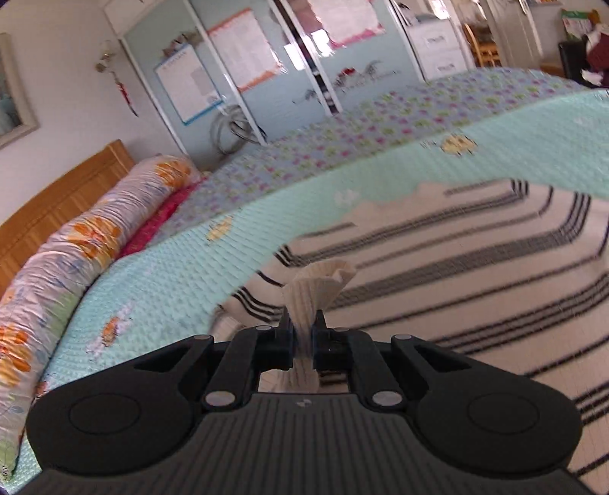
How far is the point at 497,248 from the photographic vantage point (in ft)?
0.79

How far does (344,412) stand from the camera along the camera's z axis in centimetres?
5.4

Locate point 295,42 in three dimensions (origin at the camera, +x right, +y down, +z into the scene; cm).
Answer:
(-8.2, -150.7, 167.9)

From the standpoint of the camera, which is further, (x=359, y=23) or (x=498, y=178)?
(x=359, y=23)

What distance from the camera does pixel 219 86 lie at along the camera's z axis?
6.286 ft

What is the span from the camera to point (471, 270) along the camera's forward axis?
0.24 metres

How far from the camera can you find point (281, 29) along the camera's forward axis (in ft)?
5.31

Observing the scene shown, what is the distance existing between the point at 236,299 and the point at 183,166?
1.20m

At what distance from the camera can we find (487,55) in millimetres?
2804

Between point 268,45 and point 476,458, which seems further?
point 268,45

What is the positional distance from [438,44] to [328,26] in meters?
0.82

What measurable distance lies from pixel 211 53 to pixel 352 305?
228.9cm

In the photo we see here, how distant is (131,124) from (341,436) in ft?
7.67

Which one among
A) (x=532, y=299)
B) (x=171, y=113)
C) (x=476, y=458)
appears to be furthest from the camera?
(x=171, y=113)

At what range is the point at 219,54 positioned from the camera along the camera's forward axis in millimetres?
1755

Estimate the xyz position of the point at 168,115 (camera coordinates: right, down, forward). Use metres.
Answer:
(-1.191, -1.148, 2.061)

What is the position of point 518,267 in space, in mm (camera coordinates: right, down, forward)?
(196, 17, 209)

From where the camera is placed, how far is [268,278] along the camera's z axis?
38.1 cm

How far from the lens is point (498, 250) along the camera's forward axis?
0.24 meters

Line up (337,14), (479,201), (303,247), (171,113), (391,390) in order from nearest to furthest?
(391,390), (479,201), (303,247), (337,14), (171,113)

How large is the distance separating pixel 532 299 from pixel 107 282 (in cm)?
103.7

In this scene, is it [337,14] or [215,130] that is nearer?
[337,14]

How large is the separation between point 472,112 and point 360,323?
666 mm
